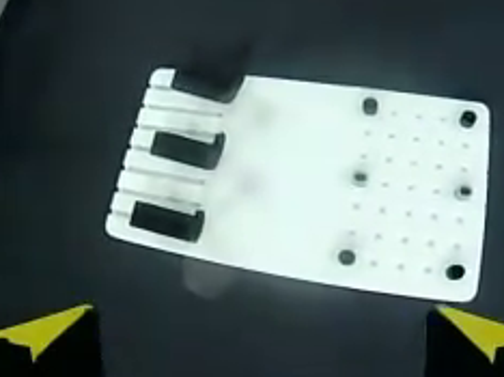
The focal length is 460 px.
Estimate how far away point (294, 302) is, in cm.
32.2
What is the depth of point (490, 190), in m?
0.32
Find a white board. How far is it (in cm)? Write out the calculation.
Location: (291, 212)
Edges: (290, 275), (314, 85)
Size in pixels = sqrt((314 - 290)^2 + (275 - 85)^2) = 192 px
True size ≈ 15.4 cm
Depth = focal length * true size / size in pixels = 460 * 15.4 / 192 = 36.9 cm
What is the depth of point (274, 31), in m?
0.41
